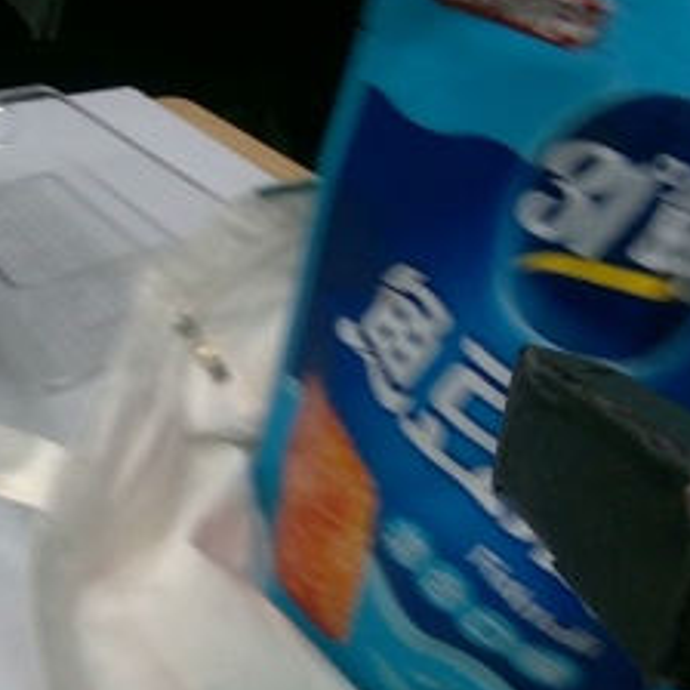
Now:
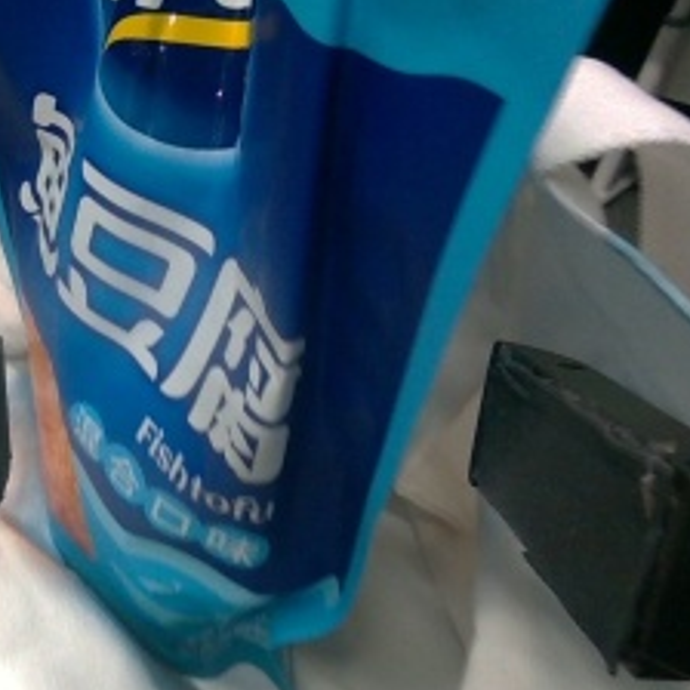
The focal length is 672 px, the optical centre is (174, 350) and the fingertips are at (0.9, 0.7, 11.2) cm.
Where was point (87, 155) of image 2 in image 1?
[470, 334]
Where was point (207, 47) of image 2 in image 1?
[631, 296]
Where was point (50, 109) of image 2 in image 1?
[407, 277]
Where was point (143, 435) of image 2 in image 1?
[473, 557]
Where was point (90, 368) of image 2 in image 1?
[426, 494]
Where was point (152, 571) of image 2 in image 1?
[430, 668]
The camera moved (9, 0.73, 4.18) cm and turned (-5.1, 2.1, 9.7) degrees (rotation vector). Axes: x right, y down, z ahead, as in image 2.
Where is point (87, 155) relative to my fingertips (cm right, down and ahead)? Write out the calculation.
Same point in image 1: (470, 334)
Lens distortion: small
Corrected for the turn = (470, 334) rotated by (5.1, -2.1, -9.7) degrees = (432, 227)
Shift in x = 432 - 87 = 345 px
Pixels from centre = 432 - 174 = 258 px
Depth = (focal length * move right - pixels from centre * move ahead) / shift = (672 * 9 - 258 * 4.18) / 345 = (6048 - 1078.44) / 345 = 4969.56 / 345 = 14.4 cm
Right of the camera = (x - centre x) * depth / focal length = (87 - 174) * 14.4 / 672 = -1.9 cm
Down from the camera = (y - centre y) * depth / focal length = (155 - 350) * 14.4 / 672 = -4.2 cm
From the fingertips = (right, down, depth) - fingertips = (-1.9, -4.2, 14.4) - (0.9, 0.7, 11.2) = (-2.8, -4.9, 3.2) cm
If I closed now, would that point be between the fingertips? no
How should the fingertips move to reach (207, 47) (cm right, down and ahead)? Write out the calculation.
Same point in image 1: (631, 296)
Lens distortion: small
Corrected for the turn = (631, 296) rotated by (5.1, -2.1, -9.7) degrees = (583, 163)
Shift in x = 583 - 207 = 376 px
Pixels from centre = 583 - 174 = 409 px
Depth = (focal length * move right - pixels from centre * move ahead) / shift = (672 * 9 - 409 * 4.18) / 376 = (6048 - 1709.62) / 376 = 4338.38 / 376 = 11.5 cm
Right of the camera = (x - centre x) * depth / focal length = (207 - 174) * 11.5 / 672 = 0.6 cm
Down from the camera = (y - centre y) * depth / focal length = (47 - 350) * 11.5 / 672 = -5.2 cm
From the fingertips = (right, down, depth) - fingertips = (0.6, -5.2, 11.5) - (0.9, 0.7, 11.2) = (-0.3, -5.9, 0.3) cm
If I closed now, would that point be between the fingertips? no
